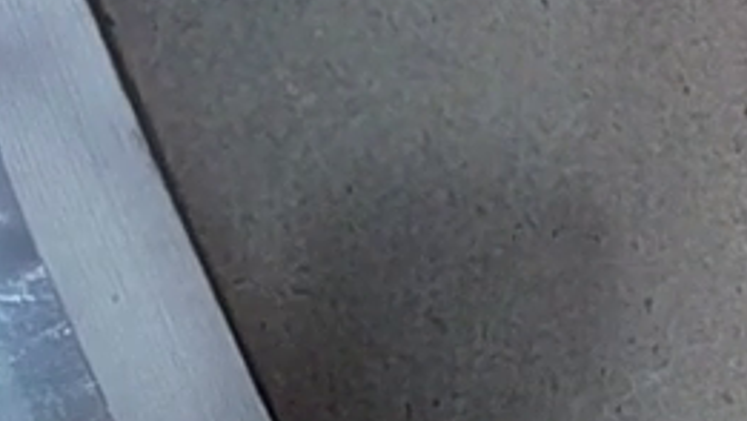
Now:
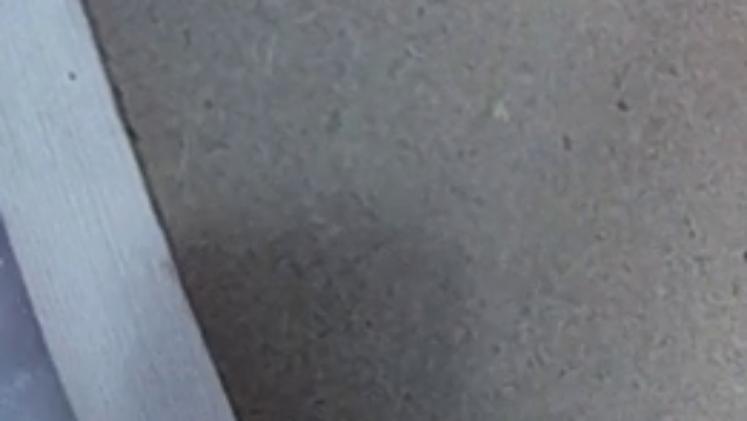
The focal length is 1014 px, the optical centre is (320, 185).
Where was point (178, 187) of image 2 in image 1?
[154, 68]
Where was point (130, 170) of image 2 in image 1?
[97, 49]
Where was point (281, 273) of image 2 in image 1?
[260, 145]
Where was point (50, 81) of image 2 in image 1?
out of view
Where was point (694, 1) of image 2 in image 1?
out of view
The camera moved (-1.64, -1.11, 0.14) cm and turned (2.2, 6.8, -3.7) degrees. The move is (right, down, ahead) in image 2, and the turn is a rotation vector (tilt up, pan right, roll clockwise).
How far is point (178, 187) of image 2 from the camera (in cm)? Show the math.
Same point in image 1: (154, 68)
Lens distortion: small
Without the rotation = (154, 68) rotated by (-2.2, -6.8, 3.7) degrees = (35, 90)
Shift in x = 35 - 178 = -143 px
Pixels from centre = 35 - 320 = -285 px
Depth = (focal length · move right - pixels from centre · move ahead) / shift = (1014 · (-1.64) - (-285) · 0.14) / (-143) = (-1662.96 - (-39.9)) / (-143) = -1623.06 / (-143) = 11.4 cm
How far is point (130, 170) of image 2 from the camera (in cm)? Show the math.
Same point in image 1: (97, 49)
Lens distortion: small
Without the rotation = (97, 49) rotated by (-2.2, -6.8, 3.7) degrees = (-23, 66)
Shift in x = -23 - 130 = -153 px
Pixels from centre = -23 - 320 = -343 px
Depth = (focal length · move right - pixels from centre · move ahead) / shift = (1014 · (-1.64) - (-343) · 0.14) / (-153) = (-1662.96 - (-48.02)) / (-153) = -1614.94 / (-153) = 10.6 cm
